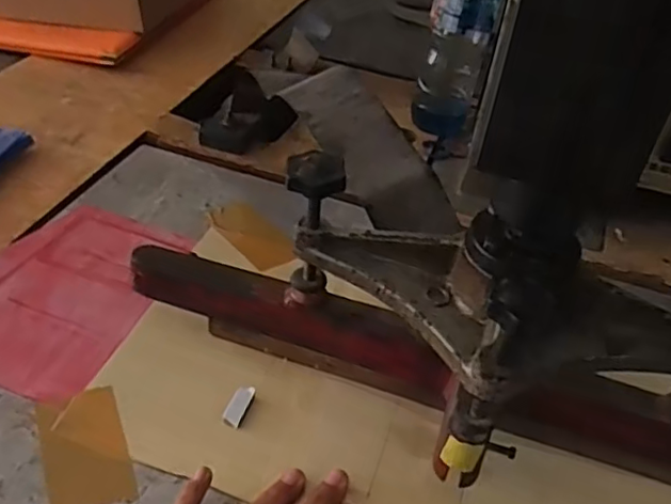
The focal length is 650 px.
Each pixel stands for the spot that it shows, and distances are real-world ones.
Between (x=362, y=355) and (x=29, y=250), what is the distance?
29.8 centimetres

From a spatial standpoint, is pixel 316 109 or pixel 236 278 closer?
pixel 236 278

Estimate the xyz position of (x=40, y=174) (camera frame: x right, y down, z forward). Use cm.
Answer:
(-27.6, -7.2, 60.9)

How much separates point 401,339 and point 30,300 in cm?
28.5

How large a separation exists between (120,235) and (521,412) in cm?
35.7

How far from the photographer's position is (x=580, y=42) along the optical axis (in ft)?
0.837

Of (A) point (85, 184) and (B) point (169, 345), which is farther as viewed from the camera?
(A) point (85, 184)

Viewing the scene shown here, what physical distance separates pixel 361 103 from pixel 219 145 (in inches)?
9.68

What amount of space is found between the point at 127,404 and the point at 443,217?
0.241 metres

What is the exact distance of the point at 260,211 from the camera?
61.5 cm

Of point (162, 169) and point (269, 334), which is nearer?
point (269, 334)

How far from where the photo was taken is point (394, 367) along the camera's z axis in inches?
16.54

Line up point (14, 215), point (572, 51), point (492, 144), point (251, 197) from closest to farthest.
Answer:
1. point (572, 51)
2. point (492, 144)
3. point (14, 215)
4. point (251, 197)

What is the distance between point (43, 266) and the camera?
1.716ft

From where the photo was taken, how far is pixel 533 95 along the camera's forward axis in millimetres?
275

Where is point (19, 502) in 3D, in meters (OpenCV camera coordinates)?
(-0.180, 0.143, 0.371)

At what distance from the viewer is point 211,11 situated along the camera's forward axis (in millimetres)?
1004

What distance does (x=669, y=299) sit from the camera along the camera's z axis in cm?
57.8

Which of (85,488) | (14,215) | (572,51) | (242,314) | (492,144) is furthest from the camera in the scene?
(14,215)

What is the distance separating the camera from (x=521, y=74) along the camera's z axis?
0.895 feet

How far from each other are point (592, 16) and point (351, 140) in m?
0.229

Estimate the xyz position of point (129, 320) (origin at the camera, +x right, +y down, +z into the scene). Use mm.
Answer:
(-153, 51, 485)

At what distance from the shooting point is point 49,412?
1.366 feet
